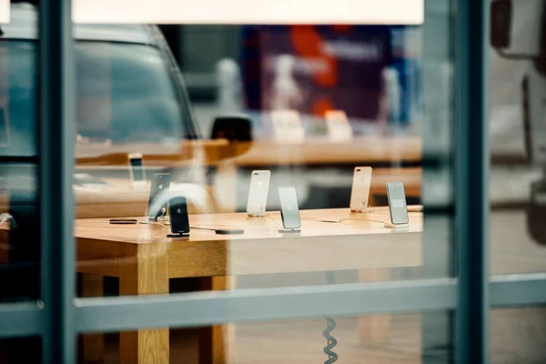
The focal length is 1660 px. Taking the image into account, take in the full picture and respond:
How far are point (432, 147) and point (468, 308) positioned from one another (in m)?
0.66

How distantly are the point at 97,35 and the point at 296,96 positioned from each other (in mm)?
4705

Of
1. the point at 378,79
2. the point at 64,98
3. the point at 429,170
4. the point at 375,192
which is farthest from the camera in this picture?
the point at 378,79

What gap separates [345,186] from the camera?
1096 cm

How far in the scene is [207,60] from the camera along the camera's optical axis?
1321cm

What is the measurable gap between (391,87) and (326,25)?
3285mm

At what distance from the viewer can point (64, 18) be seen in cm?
498

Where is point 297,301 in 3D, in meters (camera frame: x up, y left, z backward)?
(-0.39, -0.08, -5.43)

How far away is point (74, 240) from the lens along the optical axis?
5070mm

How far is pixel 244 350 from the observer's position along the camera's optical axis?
710cm

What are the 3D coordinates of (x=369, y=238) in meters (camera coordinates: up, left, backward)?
(-0.25, -0.43, -7.42)

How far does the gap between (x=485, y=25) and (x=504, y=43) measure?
352 mm

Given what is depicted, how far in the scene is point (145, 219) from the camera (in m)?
8.34

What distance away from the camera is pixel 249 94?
484 inches

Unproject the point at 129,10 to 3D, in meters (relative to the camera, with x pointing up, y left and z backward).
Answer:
(1.20, 1.00, -11.61)

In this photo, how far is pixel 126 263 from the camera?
6551mm

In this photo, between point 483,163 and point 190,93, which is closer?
point 483,163

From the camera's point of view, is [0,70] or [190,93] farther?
[190,93]

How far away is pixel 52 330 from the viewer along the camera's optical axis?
500 centimetres

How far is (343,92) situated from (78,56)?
348 inches

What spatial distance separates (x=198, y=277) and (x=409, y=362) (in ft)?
3.20

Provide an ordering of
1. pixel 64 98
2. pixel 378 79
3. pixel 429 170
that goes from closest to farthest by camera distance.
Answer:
1. pixel 64 98
2. pixel 429 170
3. pixel 378 79

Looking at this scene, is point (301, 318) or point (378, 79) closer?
point (301, 318)
